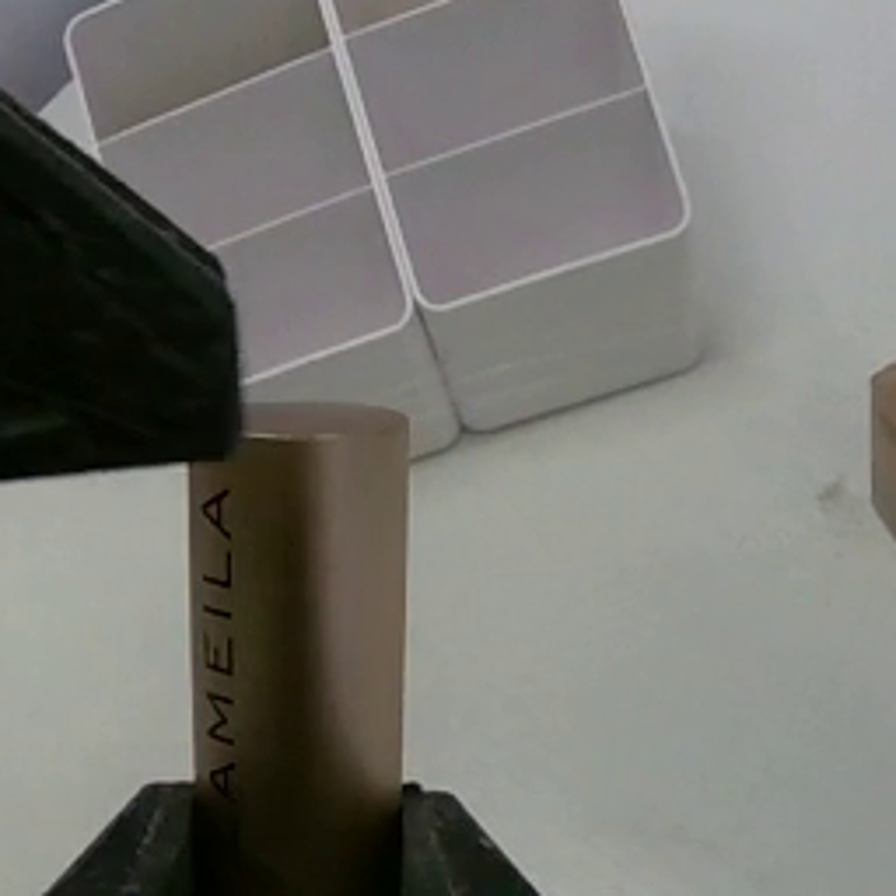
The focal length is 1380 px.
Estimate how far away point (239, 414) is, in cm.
10.2
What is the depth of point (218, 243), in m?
0.533
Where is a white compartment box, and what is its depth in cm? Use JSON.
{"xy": [400, 159], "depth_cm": 48.9}
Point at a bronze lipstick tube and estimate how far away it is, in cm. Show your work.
Location: (302, 701)
Endpoints: (197, 792), (400, 792)
Apparent size = 400 - 197 = 203 px
True size ≈ 2.0 cm
Distance from the camera = focal length · true size / apparent size = 1380 · 2.0 / 203 = 13.6 cm
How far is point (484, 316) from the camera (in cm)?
46.3
